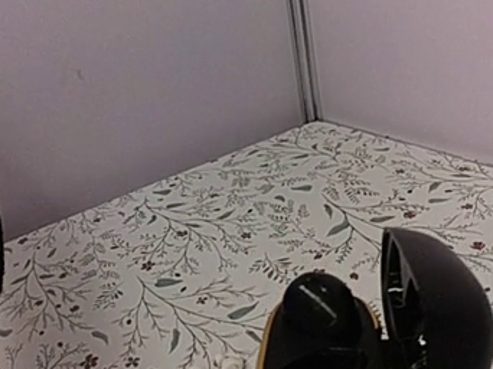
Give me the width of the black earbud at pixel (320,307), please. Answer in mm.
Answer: about 14 mm
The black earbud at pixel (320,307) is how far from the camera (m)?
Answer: about 0.091 m
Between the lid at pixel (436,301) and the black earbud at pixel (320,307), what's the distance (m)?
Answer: about 0.022 m
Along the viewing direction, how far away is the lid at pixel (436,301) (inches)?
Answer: about 3.3 in
